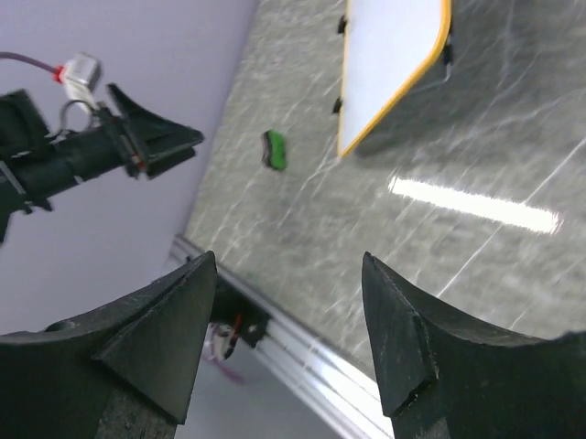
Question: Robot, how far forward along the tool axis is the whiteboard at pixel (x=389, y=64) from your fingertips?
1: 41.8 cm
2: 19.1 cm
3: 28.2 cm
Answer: 3

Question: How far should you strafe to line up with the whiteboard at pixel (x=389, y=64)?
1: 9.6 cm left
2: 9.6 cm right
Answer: 2

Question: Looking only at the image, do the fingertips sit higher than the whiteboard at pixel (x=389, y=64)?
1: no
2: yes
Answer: 1

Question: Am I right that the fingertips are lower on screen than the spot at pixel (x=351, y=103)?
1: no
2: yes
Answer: 2

